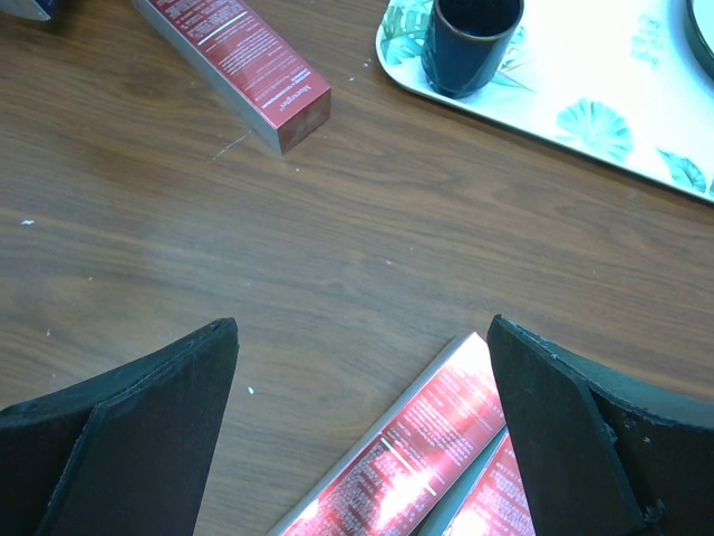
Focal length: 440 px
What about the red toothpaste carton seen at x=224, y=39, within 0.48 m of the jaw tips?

Yes.

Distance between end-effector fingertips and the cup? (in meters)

About 0.256 m.

